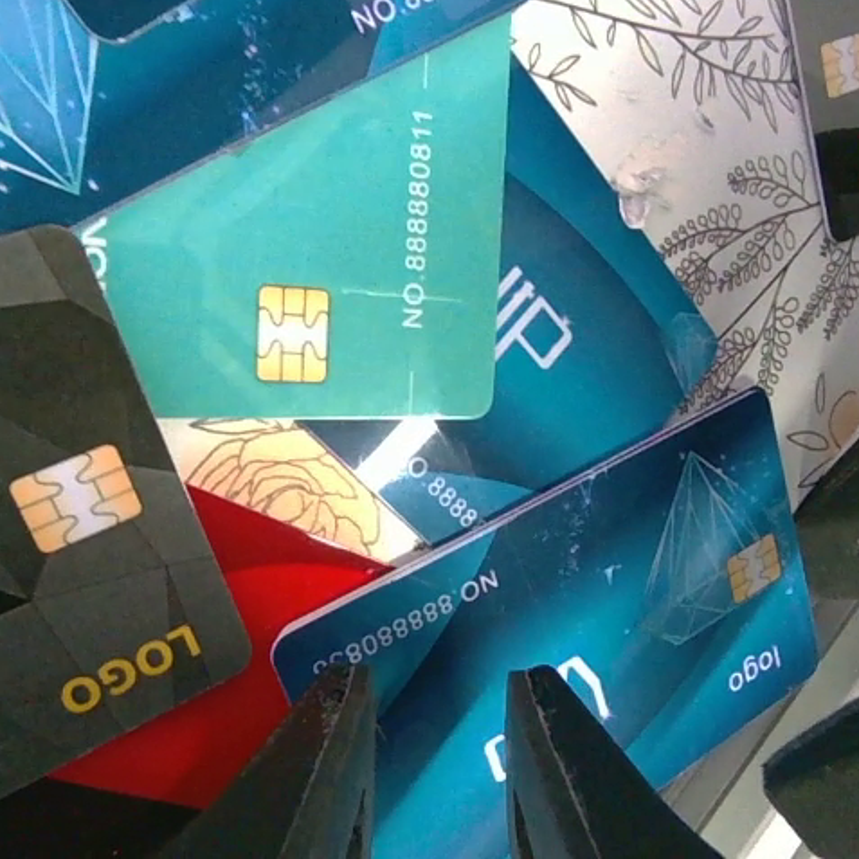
Which side of the teal card at (328, 265), left or right from the camera's view, is farther from the blue card at (634, 589) for a hand to reach in?
left
If a cursor that belongs on the teal card at (328, 265) sat on the blue card at (634, 589) instead, which way would it be off, left or right?
right
If a marble started at the red card at (224, 724) and rolled straight toward the right edge of the photo, would it cross the photo's centre line?
yes
Cropping away the lower part of the picture bit by bit, which of the blue card at (634, 589) or the teal card at (328, 265) is the last to remain?
the teal card
